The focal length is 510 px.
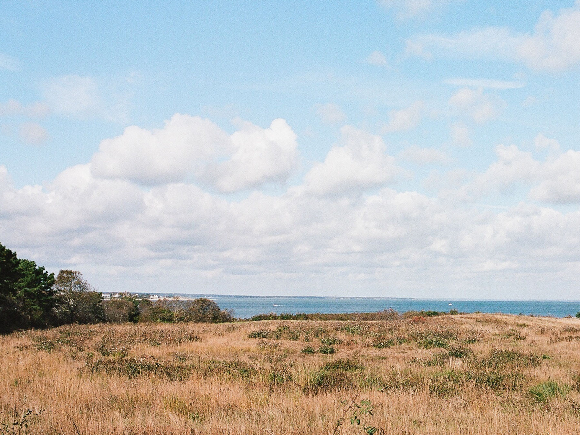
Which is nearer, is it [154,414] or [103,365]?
[154,414]

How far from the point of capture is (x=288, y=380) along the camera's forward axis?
646 inches

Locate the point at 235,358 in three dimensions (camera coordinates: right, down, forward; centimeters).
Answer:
(-193, 585, 2208)

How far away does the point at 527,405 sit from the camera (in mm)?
12498

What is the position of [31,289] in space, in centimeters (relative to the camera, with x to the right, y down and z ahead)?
(-1920, 557, 4453)

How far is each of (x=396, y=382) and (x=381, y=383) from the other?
48cm

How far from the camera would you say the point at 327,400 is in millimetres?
12865

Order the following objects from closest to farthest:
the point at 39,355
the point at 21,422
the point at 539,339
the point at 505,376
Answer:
the point at 21,422 < the point at 505,376 < the point at 39,355 < the point at 539,339

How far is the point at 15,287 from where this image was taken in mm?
43024

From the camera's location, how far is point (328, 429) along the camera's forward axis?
9991mm

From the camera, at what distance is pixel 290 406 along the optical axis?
1225 cm

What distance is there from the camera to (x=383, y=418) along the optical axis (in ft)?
36.6

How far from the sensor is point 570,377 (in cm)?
1745

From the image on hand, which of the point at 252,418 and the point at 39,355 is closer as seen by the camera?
the point at 252,418

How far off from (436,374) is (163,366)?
969 cm

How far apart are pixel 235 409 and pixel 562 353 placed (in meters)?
19.6

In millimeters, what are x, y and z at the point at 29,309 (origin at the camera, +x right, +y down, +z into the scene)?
(-18818, 6927, 43357)

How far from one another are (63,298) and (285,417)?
4516cm

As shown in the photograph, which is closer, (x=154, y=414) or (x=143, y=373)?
(x=154, y=414)

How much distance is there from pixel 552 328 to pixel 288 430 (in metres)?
37.7

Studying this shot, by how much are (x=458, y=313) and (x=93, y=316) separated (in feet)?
136

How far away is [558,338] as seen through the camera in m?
31.9

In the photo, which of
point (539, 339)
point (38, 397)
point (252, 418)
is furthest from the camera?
point (539, 339)
